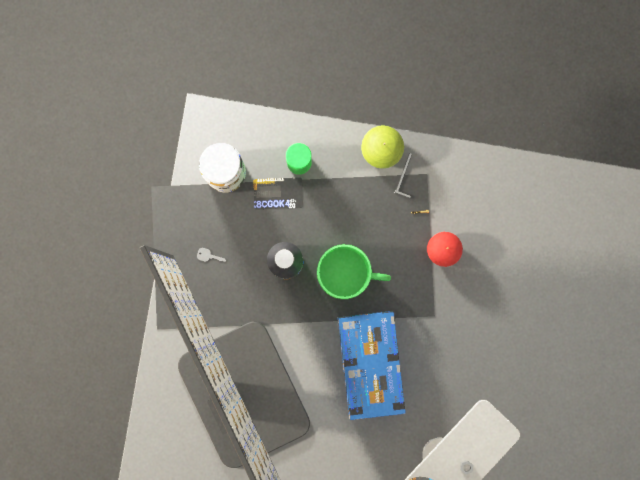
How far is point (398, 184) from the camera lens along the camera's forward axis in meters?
1.95

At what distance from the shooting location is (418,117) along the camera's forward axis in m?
2.73

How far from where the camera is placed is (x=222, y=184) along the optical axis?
1845mm

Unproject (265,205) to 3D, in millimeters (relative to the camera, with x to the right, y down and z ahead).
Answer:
(-97, -61, 1953)

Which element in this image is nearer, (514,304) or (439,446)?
(439,446)

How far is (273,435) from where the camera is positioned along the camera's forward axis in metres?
1.92

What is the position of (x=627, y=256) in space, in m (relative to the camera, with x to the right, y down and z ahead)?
(0.546, 0.029, 1.957)

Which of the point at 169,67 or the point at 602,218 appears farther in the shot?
the point at 169,67

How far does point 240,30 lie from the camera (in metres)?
2.74

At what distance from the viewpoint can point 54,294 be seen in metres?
2.70

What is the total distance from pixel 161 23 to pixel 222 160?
1026mm

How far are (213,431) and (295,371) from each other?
176 millimetres

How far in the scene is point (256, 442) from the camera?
1711 millimetres

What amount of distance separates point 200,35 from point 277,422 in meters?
1.19

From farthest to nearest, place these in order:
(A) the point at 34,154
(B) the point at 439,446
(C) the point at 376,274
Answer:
(A) the point at 34,154
(C) the point at 376,274
(B) the point at 439,446

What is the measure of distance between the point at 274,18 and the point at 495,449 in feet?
4.55

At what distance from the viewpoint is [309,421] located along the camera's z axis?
192.4cm
